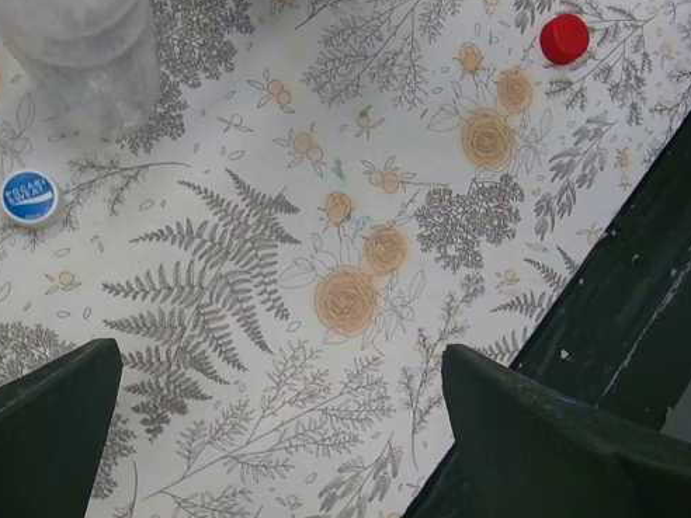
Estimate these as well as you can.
Prompt: Please check if the red cap seen at (565, 34)'s width goes beyond 70 millimetres. Write 1 for yes and 0 for no.
Response: 0

